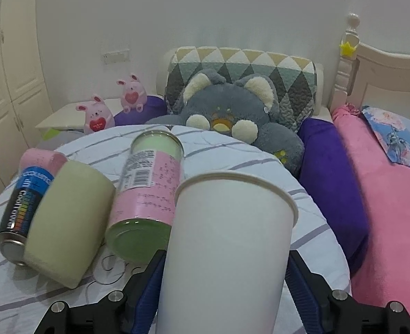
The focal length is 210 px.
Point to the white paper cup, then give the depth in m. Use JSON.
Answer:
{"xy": [227, 271], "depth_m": 0.072}

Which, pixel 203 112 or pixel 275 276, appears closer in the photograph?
pixel 275 276

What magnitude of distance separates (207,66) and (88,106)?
51.8 cm

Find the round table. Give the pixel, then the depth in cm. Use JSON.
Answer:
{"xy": [313, 237], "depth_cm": 18.4}

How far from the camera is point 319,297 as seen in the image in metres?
0.060

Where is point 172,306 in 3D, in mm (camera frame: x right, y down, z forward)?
(-14, 54, 70)

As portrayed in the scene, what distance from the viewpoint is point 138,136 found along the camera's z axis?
0.772 feet

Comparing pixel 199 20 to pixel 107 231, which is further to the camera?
pixel 199 20

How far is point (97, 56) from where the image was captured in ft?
3.850

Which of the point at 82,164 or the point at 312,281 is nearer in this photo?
the point at 312,281

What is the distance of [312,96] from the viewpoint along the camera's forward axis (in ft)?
2.492

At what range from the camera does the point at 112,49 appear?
111.9 cm

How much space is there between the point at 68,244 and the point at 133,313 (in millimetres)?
115

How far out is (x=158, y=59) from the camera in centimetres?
108.9

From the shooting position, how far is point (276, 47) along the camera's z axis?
85.9 centimetres

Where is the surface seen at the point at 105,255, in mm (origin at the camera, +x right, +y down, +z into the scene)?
(-99, 82, 179)

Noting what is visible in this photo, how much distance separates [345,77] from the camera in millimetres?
783

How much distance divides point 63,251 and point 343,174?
0.600 m

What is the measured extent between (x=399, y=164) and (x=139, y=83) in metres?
1.044
